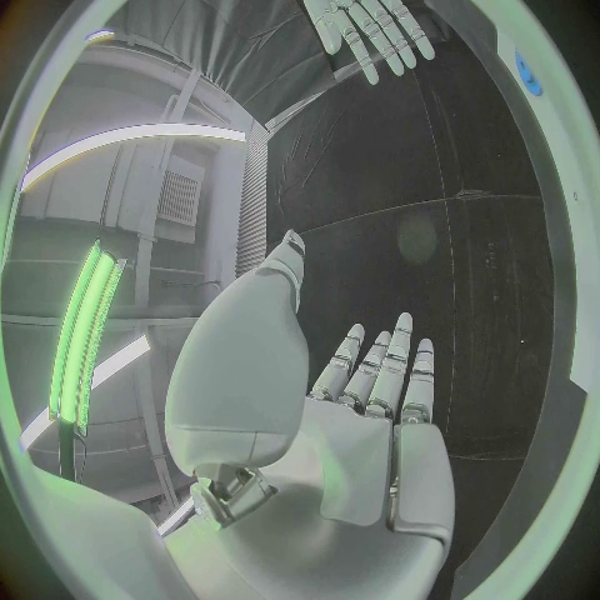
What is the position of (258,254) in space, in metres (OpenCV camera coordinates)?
(-0.335, -0.298, 1.243)

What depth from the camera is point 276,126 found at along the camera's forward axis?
111.6cm

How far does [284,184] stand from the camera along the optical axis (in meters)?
1.039

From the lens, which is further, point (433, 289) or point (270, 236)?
point (270, 236)

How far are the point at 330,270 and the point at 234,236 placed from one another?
3.715 ft

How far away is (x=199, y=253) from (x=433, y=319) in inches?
85.92

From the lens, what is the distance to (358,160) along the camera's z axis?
2.244 ft

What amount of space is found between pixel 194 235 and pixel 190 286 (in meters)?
0.491

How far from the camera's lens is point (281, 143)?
1.059 metres

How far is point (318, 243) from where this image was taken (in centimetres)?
86.7

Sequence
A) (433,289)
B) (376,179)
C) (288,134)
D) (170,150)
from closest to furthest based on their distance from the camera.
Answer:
(433,289), (376,179), (288,134), (170,150)

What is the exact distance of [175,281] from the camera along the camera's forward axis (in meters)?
1.623

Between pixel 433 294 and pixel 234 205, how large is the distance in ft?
5.692

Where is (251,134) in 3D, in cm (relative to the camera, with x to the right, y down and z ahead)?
(-53.2, -143.3, 141.2)

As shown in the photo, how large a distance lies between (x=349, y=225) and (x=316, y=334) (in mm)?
464

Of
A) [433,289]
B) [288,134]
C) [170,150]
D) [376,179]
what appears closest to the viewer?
[433,289]

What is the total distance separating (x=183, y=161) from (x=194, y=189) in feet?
1.094

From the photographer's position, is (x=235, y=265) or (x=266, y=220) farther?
(x=235, y=265)

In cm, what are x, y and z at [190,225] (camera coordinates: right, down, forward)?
(-131.7, -73.5, 167.1)

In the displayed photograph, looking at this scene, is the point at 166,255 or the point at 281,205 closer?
the point at 281,205

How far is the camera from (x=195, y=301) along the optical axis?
178.4 centimetres

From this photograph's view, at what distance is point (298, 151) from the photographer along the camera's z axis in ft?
3.107

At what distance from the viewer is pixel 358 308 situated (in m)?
0.719
